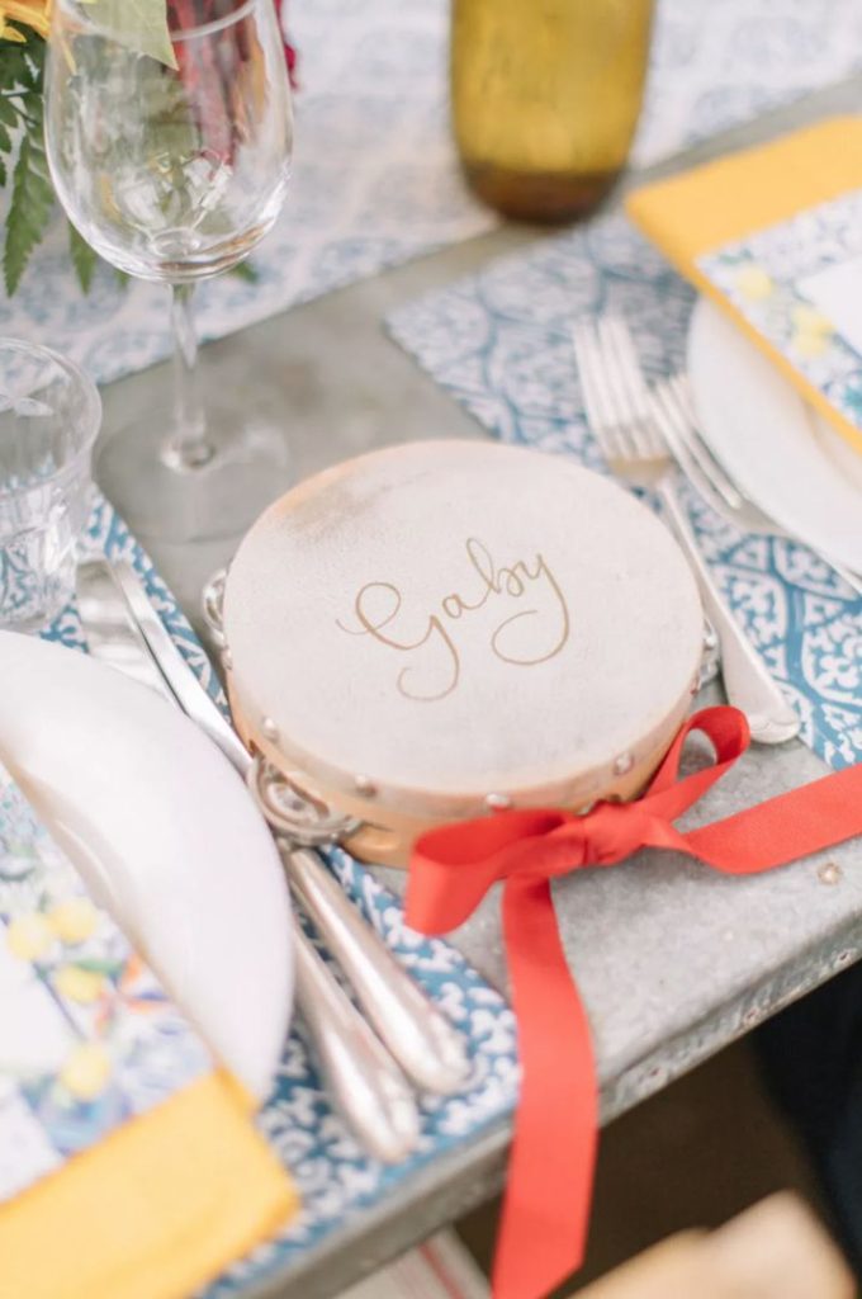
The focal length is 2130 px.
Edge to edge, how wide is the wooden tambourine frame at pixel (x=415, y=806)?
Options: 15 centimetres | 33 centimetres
15 centimetres
